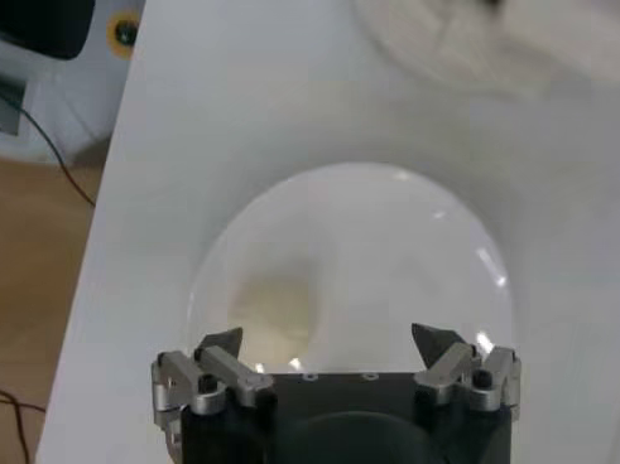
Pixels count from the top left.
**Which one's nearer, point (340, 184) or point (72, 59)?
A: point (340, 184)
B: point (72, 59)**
A

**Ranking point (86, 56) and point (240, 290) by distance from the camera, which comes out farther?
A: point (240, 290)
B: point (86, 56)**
B

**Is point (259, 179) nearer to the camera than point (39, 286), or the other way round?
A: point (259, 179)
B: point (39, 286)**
A

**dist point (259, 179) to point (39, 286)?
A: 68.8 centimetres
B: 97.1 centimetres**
B

